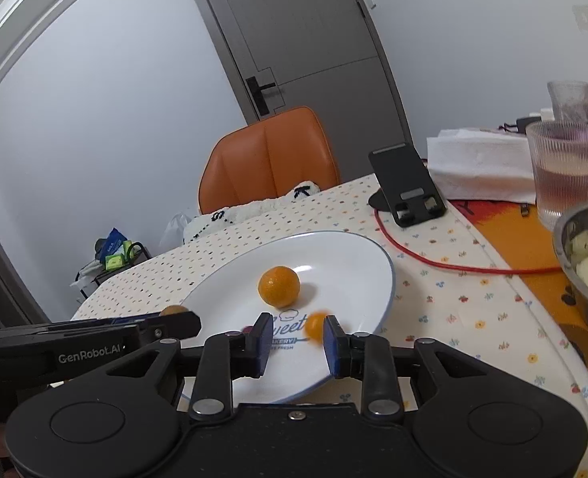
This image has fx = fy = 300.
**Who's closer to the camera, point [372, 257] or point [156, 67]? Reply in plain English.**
Point [372, 257], it seems.

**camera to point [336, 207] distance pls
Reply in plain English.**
The camera is 44 centimetres from point [336, 207].

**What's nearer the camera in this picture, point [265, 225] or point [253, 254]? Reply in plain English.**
Point [253, 254], I think.

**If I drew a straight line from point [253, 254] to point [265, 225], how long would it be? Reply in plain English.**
roughly 18 centimetres

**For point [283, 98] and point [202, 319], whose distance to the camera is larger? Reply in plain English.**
Point [283, 98].

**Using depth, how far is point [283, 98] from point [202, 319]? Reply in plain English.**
They're about 153 centimetres apart.

